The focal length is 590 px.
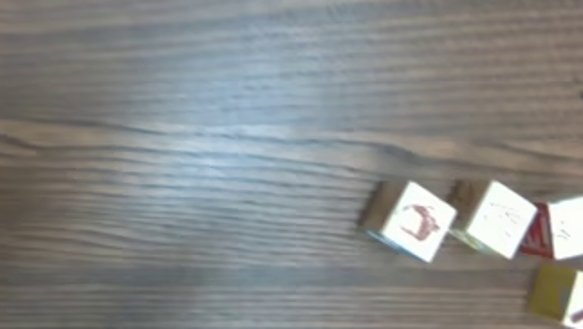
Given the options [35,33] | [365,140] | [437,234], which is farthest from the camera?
[365,140]

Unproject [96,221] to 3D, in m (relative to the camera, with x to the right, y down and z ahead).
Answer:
(-0.096, 0.028, 0.281)

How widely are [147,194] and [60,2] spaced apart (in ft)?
0.34

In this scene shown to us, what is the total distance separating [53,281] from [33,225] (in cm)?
2.9

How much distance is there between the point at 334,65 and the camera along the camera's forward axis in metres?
0.32

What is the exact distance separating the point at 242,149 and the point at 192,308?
8.5 centimetres

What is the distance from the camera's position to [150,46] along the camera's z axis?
0.949ft

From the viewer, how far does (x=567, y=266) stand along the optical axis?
13.93 inches

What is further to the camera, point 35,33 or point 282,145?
point 282,145

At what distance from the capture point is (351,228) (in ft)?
1.04

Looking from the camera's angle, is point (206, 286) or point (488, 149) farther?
point (488, 149)

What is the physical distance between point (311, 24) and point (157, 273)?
151 mm

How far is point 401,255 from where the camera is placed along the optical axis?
12.82 inches

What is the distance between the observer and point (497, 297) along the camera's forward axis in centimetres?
34.2

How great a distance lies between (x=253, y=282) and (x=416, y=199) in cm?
9.2

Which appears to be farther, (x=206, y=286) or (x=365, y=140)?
(x=365, y=140)

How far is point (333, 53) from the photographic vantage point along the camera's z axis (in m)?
0.32

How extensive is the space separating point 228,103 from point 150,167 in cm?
5.1

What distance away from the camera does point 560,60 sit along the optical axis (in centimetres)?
35.3

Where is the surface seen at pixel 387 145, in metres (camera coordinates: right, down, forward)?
(0.051, -0.010, 0.323)

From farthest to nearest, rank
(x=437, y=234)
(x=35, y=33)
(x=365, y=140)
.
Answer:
1. (x=365, y=140)
2. (x=437, y=234)
3. (x=35, y=33)

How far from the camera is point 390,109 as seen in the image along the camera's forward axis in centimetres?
32.4

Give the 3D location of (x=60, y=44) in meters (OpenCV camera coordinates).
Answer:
(-0.112, -0.058, 0.277)
